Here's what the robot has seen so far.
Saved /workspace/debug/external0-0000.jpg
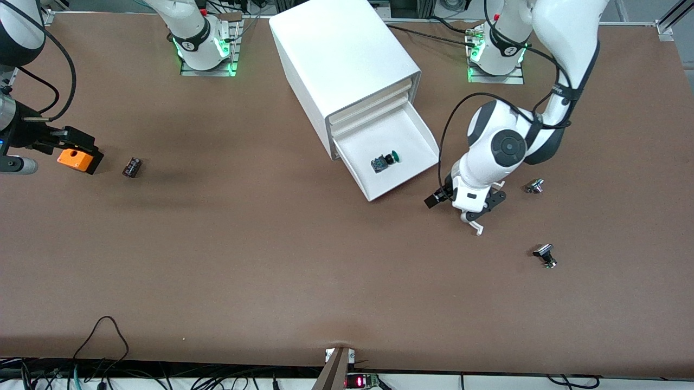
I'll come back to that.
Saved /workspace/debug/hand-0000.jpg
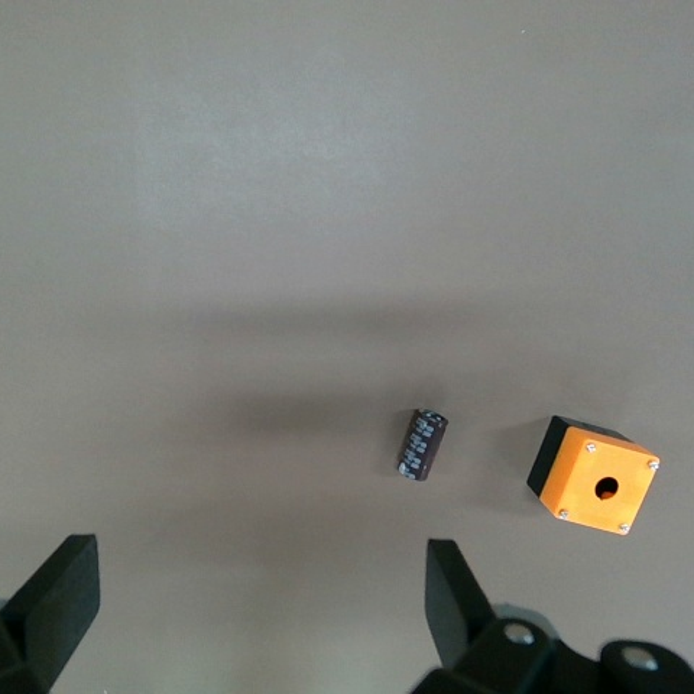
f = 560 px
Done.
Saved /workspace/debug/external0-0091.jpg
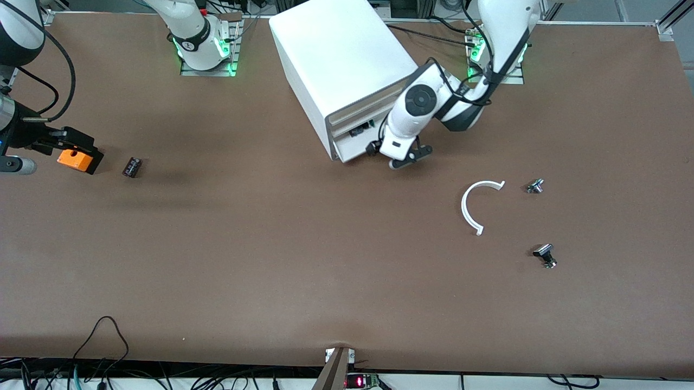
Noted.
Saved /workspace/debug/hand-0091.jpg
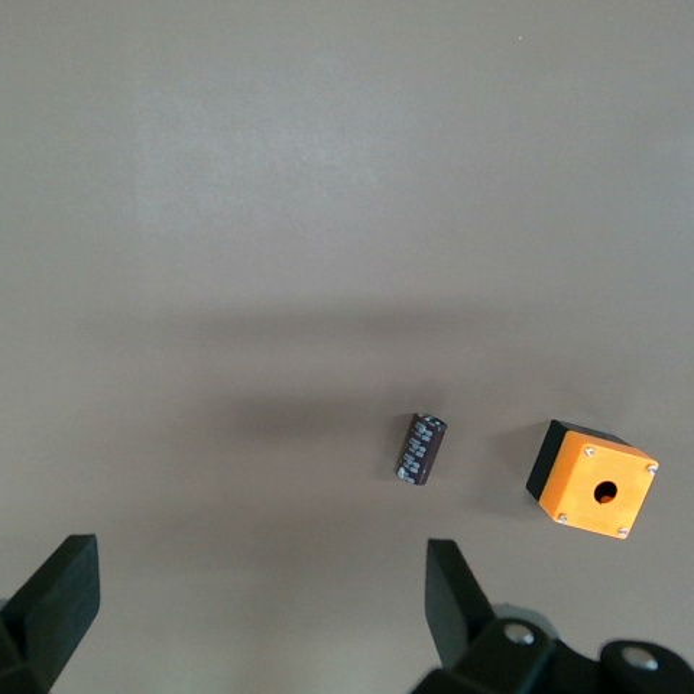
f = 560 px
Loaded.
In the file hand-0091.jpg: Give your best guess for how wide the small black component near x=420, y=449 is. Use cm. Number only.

3.2

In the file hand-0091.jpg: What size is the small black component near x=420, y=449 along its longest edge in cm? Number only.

6.8

